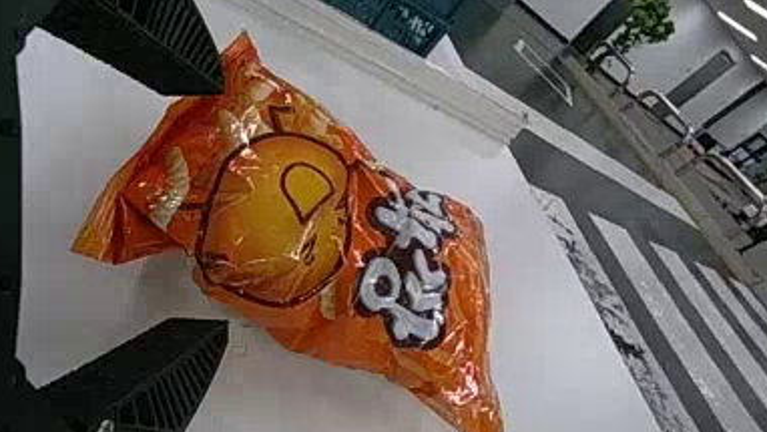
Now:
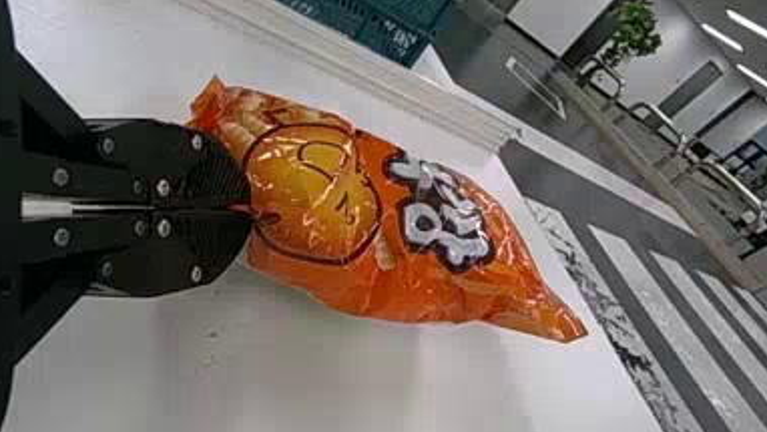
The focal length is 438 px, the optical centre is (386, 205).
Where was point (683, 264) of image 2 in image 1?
[682, 255]
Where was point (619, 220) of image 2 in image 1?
[621, 209]
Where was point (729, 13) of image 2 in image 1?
[747, 1]
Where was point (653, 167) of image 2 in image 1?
[658, 157]
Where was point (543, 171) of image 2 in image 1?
[548, 159]
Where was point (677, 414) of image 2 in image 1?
[667, 402]
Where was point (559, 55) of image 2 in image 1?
[569, 39]
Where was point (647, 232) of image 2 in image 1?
[648, 222]
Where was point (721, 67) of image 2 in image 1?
[734, 57]
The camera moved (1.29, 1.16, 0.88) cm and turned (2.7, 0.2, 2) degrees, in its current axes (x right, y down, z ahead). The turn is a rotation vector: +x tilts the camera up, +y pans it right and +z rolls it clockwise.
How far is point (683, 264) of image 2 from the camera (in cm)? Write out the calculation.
Same point in image 1: (682, 255)
Lens distortion: small
With the camera's turn undone = (682, 255) rotated by (-2.7, -0.2, -2) degrees = (683, 265)
Disparity in y = 265 - 264 = 1 px, too small to triangulate
Depth by eye ≈ 407.3 cm
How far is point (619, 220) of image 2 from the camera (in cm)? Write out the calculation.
Same point in image 1: (621, 209)
Lens distortion: small
With the camera's turn undone = (621, 209) rotated by (-2.7, -0.2, -2) degrees = (620, 221)
Disparity in x = 620 - 619 = 1 px, too small to triangulate
Depth by eye ≈ 382.7 cm
